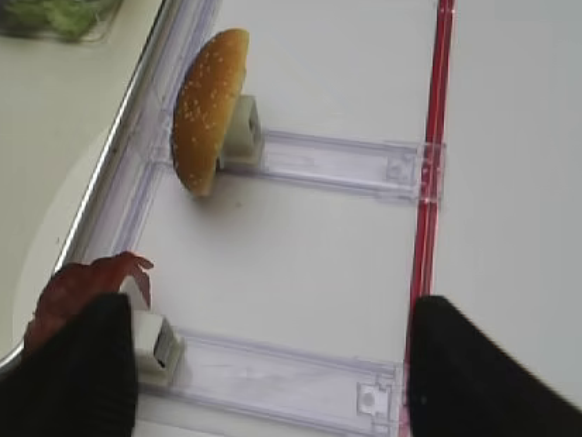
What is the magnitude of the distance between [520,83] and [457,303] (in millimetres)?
157

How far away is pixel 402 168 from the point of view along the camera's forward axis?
0.40 m

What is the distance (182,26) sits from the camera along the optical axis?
0.46m

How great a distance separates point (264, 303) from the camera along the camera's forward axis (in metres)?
0.36

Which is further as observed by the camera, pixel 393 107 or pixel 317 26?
pixel 317 26

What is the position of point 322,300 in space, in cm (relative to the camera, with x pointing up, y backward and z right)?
(-4.3, -36.5, 1.6)

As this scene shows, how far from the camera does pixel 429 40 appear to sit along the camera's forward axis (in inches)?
17.82

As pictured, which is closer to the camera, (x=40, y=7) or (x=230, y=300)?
(x=230, y=300)

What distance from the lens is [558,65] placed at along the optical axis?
0.44 m

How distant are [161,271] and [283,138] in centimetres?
10.9

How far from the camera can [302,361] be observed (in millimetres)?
350

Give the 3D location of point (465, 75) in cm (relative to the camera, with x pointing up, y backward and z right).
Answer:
(9.1, -43.6, 11.1)

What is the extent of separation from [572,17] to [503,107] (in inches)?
3.73

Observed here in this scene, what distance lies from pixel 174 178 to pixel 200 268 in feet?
0.20

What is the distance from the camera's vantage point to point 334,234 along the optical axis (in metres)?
0.38

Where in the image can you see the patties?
[79,292]

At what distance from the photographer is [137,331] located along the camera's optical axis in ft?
1.02

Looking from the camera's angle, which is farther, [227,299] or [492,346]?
[227,299]
